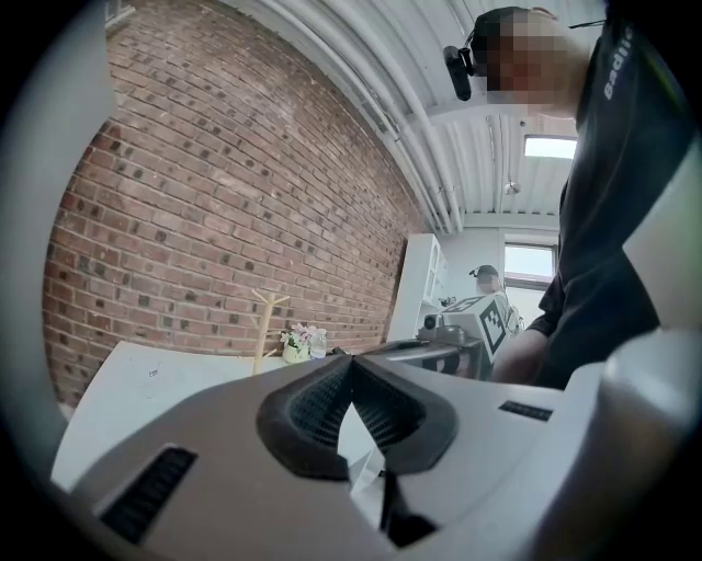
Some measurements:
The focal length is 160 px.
**Find the distance between the mug tree located at (263, 325) and the camera. Use cm.**
45 centimetres

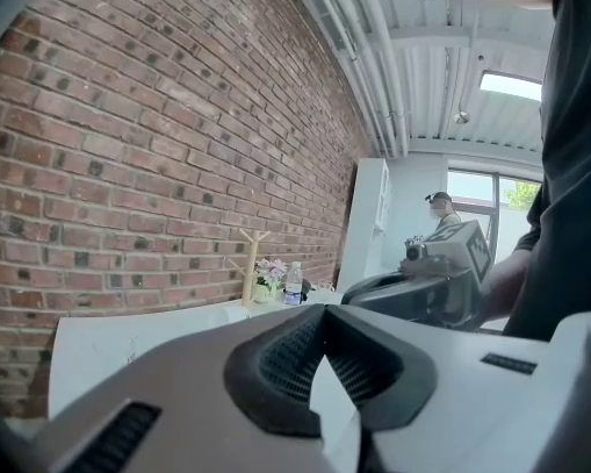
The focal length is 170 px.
**Find the distance between the mug tree located at (252, 264) and the camera. Use cm.**
47 centimetres

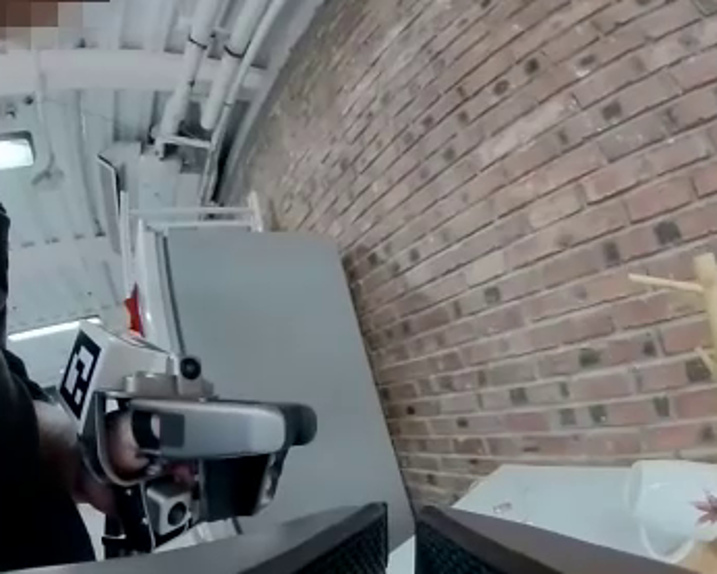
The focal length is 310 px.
**Find the distance between the surface at (461, 400) and the camera. Use cm.**
74 centimetres

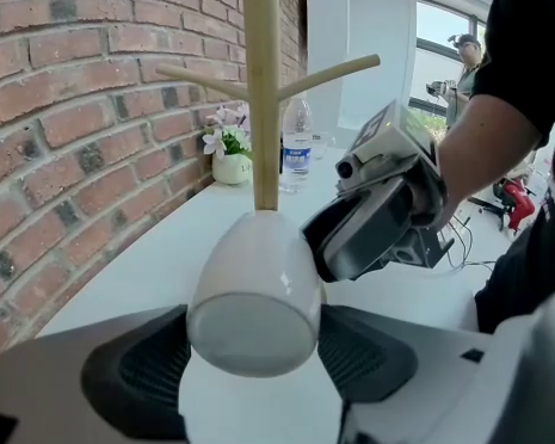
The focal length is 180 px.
**Find the distance between the surface at (102, 150) and the camera. Use cm.**
20 centimetres

